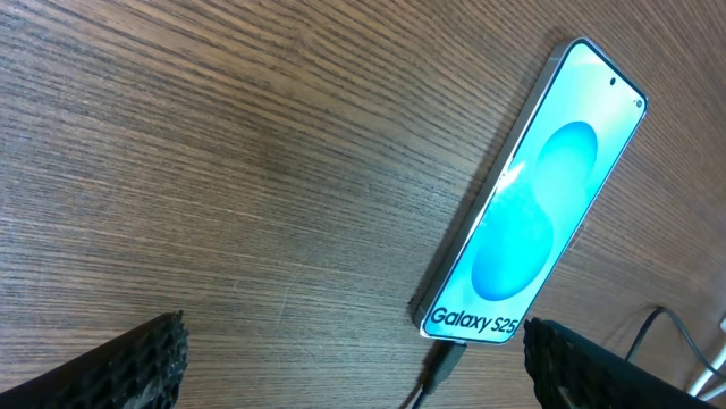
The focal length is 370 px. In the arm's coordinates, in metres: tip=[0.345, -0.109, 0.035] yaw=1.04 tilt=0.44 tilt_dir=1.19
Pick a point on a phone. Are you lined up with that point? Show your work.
Phone: pixel (585, 106)
Where the gripper would land: (305, 249)
Offset right in the image ~ 0.126 m
Offset up in the image ~ 0.047 m
Image right, in the arm's axes = (cos(yaw), sin(yaw)) = (cos(1.04), sin(1.04)) = (0.506, 0.862)
Image up, in the arm's axes = (-sin(yaw), cos(yaw)) = (-0.862, 0.506)
Move = offset right * image right + offset up * image up = 0.126 * (0.506, 0.862) + 0.047 * (-0.862, 0.506) = (0.023, 0.132) m
Target = tip + move = (0.345, -0.109) + (0.023, 0.132) = (0.368, 0.023) m
Distance to move = sqrt(0.023**2 + 0.132**2) = 0.134 m
Lined up (within 0.02 m)? 0.134 >= 0.02, so no
